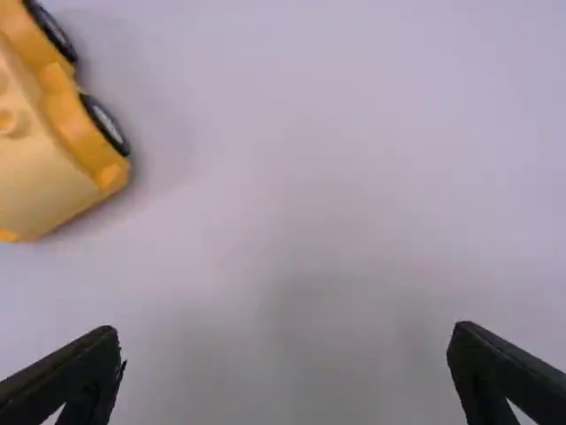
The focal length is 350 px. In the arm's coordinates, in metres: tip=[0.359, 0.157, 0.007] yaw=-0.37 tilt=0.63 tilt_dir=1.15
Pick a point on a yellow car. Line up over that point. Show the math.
Yellow car: pixel (64, 148)
Going straight down, the gripper lands at: (282, 322)
Gap right in the picture: about -0.073 m
Gap up in the picture: about 0.061 m
Picture right, in the arm's axes = (cos(yaw), sin(yaw)) = (cos(-0.37), sin(-0.37)) = (0.932, -0.362)
Picture up, in the arm's axes = (-sin(yaw), cos(yaw)) = (0.362, 0.932)
Move = gap right * picture right + gap up * picture up = -0.073 * (0.932, -0.362) + 0.061 * (0.362, 0.932) = (-0.046, 0.083) m
Goal = tip + move = (0.359, 0.157) + (-0.046, 0.083) = (0.313, 0.240) m
Distance to move = sqrt((-0.046)^2 + 0.083^2) = 0.095 m
Already lined up (within 0.02 m)? 0.095 >= 0.02, so no
